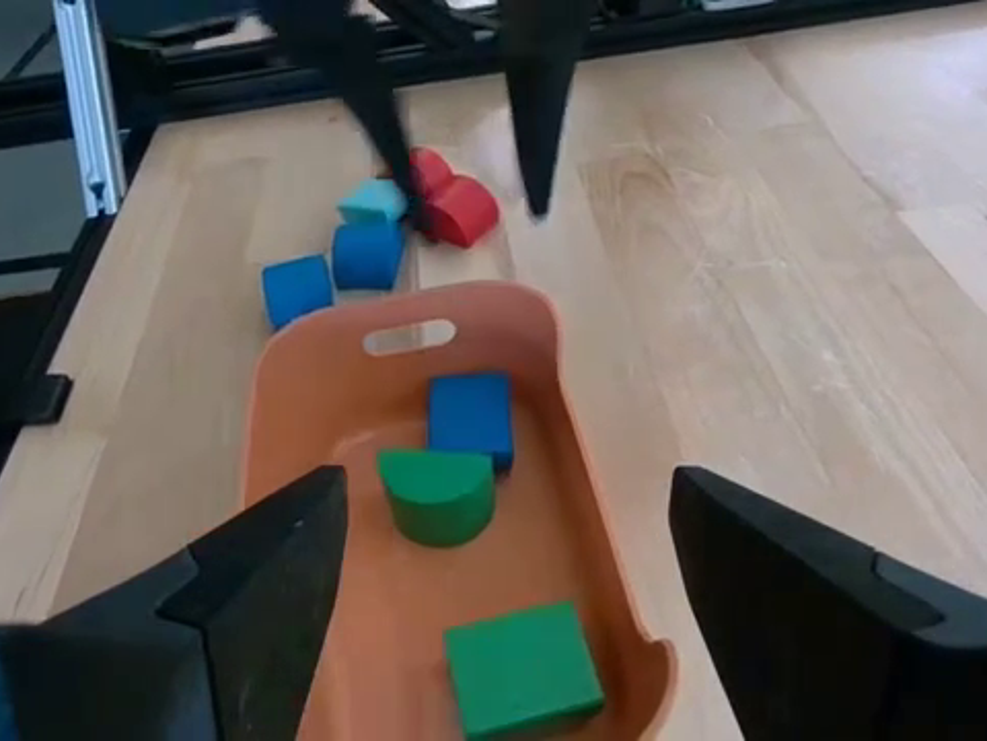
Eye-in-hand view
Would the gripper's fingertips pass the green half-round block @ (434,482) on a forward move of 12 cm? Yes.
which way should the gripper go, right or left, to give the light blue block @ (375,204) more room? Right.
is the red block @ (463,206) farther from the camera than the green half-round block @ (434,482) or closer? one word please Farther.
